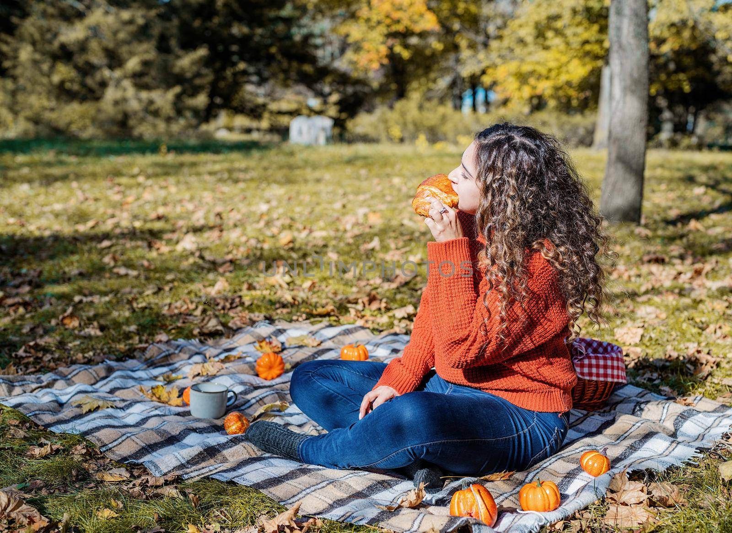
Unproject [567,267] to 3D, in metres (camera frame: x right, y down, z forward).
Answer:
(0.81, 0.00, 2.51)

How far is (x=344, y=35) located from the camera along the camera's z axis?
3281 centimetres

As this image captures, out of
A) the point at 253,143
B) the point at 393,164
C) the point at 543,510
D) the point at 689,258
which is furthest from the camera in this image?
the point at 253,143

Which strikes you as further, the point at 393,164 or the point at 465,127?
the point at 465,127

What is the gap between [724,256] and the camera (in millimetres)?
6230

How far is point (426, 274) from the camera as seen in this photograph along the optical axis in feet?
19.4

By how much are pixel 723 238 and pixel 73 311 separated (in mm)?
6561

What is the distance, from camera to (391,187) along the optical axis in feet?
31.8

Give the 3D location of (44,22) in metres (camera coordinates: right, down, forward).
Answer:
(-9.85, -7.48, 19.16)

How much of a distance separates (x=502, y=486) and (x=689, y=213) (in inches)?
264

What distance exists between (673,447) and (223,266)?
14.3 feet

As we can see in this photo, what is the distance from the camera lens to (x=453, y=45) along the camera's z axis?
2725 centimetres

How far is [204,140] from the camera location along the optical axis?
17.2m

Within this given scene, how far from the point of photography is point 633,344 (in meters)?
4.37

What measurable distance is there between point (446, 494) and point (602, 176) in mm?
9106

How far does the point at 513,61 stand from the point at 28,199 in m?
17.8

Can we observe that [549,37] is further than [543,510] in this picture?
Yes

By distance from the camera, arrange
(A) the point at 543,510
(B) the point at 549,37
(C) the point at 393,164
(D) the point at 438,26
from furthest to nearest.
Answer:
(D) the point at 438,26 > (B) the point at 549,37 > (C) the point at 393,164 > (A) the point at 543,510

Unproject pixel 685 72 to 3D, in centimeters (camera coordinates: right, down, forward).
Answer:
(1202, -731, 2352)

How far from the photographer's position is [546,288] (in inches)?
99.0

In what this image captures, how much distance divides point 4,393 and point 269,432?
68.1 inches

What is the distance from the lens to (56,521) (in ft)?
7.80

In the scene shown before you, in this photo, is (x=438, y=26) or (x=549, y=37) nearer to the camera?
(x=549, y=37)
